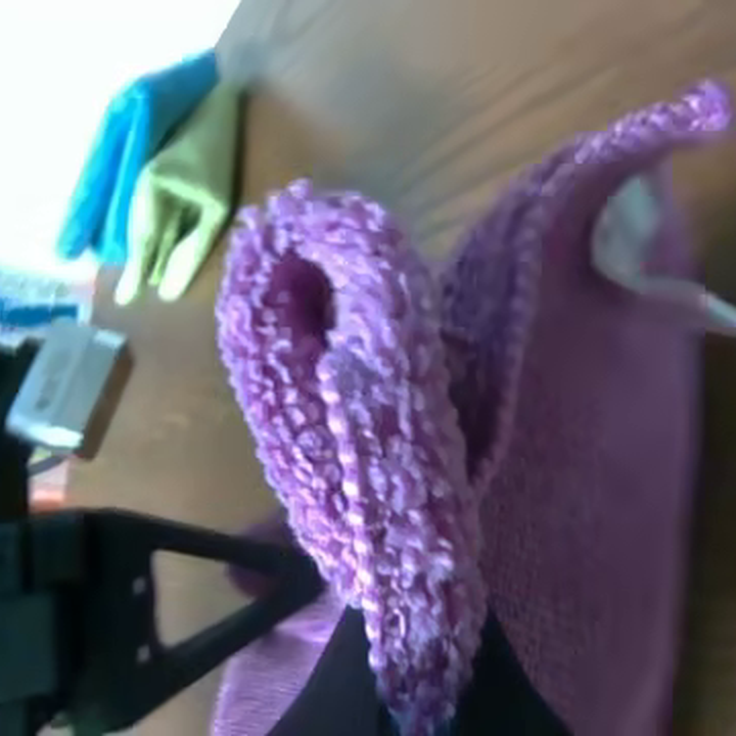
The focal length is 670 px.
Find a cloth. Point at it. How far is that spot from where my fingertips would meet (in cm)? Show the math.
Where the fingertips would meet: at (403, 609), depth ≈ 9.5 cm
Cloth: at (180, 205), depth ≈ 45.1 cm
Ahead = object depth - fingertip depth = 45.1 - 9.5 = 35.6 cm
Right of the fingertips ≈ -15.2 cm
Down from the fingertips ≈ -14.4 cm
Distance = √(ahead² + right² + down²) = √(35.6² + (-15.2)² + (-14.4)²) = 41.3 cm
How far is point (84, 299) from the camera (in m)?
1.037
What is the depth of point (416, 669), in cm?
6.5
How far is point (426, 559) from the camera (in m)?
0.069
